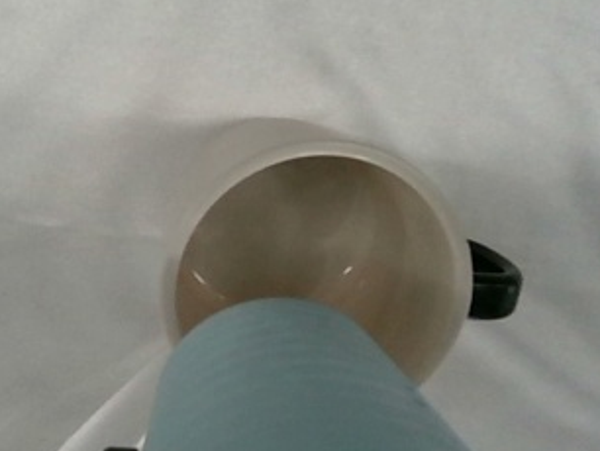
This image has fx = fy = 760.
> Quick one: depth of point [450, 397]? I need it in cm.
It's 34.4 centimeters away.
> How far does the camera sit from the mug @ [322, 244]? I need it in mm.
Somewhere near 301 millimeters.
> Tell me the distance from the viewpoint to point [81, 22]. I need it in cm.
Point [81, 22] sits about 27.4 centimeters away.
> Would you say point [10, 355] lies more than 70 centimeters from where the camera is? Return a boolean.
false
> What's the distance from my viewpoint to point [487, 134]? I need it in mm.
Looks like 315 millimeters.
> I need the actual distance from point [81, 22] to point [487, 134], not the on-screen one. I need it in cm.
About 16.4 centimeters.
